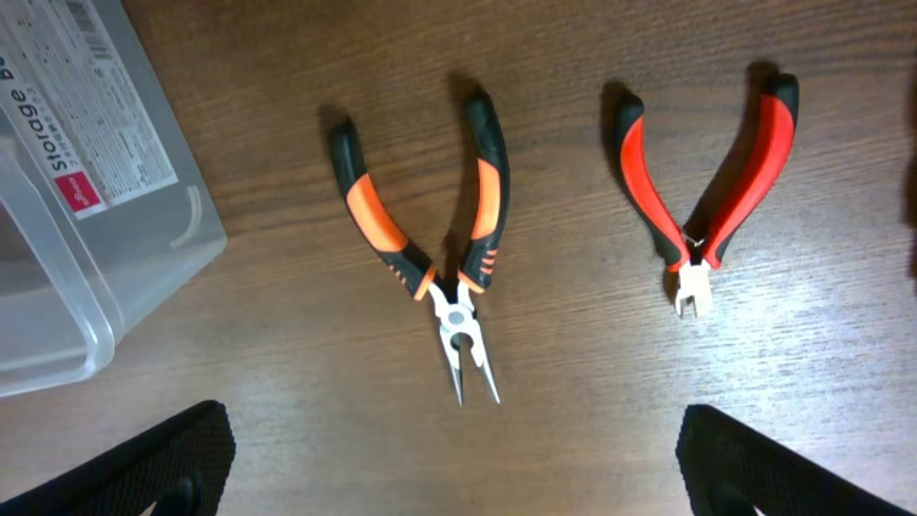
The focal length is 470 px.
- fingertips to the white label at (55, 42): 14.7 cm to the left, 7.2 cm up and 11.3 cm forward
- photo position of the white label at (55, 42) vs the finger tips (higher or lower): higher
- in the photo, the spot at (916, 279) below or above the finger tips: above
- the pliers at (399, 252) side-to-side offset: 2.7 cm to the left
